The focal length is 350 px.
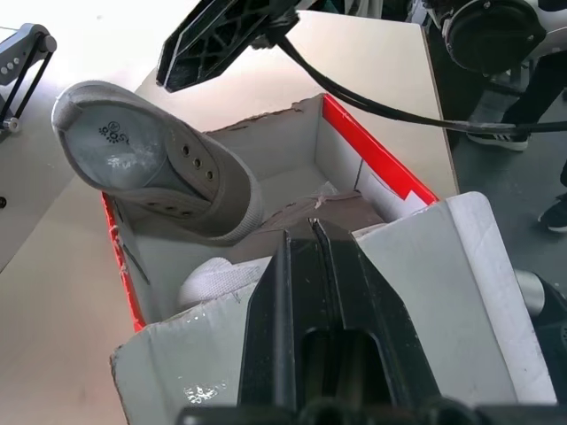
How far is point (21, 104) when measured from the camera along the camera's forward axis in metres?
0.356

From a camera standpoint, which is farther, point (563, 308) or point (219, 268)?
point (563, 308)

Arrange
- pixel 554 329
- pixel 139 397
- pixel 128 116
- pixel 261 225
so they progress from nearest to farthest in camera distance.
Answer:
pixel 139 397 → pixel 128 116 → pixel 261 225 → pixel 554 329

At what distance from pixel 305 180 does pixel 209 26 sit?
173mm

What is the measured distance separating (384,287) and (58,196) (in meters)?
0.326

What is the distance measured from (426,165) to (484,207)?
16.1 centimetres

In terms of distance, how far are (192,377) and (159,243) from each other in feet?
0.477

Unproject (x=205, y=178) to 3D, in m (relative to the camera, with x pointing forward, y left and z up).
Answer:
(0.222, 0.049, 0.023)

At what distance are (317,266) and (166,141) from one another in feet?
0.508

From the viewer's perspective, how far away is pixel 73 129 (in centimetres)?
17.5

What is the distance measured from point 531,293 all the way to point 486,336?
27.3 cm

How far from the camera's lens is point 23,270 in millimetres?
264

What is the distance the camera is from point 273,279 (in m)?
0.071

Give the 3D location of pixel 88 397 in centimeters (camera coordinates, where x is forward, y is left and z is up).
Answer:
(21.4, 12.1, -11.4)

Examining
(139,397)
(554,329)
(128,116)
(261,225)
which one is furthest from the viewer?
(554,329)

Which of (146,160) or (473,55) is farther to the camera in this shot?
(473,55)

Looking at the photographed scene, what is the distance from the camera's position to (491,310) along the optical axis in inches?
8.23

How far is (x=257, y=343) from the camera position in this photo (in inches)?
2.38

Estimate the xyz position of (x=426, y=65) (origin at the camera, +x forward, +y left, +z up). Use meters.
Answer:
(0.484, -0.201, 0.207)

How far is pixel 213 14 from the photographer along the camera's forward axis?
166mm

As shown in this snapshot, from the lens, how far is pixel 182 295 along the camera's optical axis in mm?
190

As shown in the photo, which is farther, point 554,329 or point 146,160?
point 554,329

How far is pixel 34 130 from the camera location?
0.358 m
